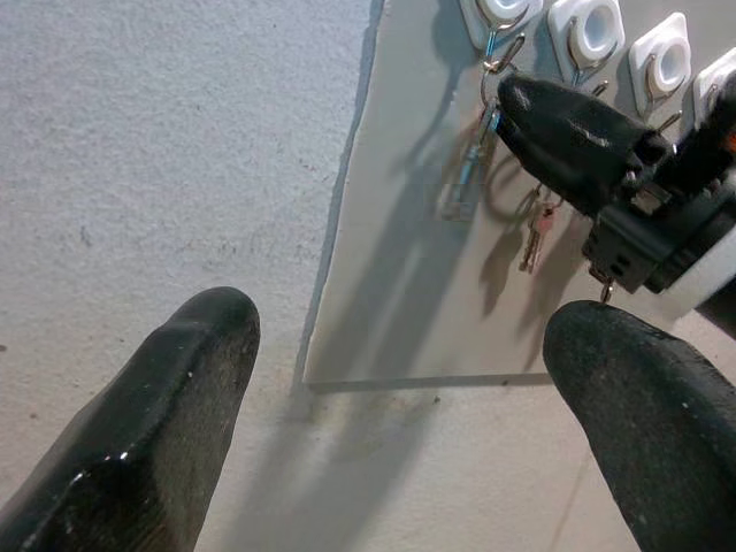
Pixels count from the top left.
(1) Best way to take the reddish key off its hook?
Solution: Pinch it gently by its ring and lift it clear of the hook before pulling away.
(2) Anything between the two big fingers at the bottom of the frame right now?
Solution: No, those two fingers are open with nothing held between them.
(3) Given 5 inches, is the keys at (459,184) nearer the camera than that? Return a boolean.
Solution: False
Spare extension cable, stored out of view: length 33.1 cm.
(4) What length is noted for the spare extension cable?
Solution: The spare extension cable is noted as 33.1 cm long.
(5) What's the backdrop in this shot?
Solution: pale, rough-textured wall with a flat board
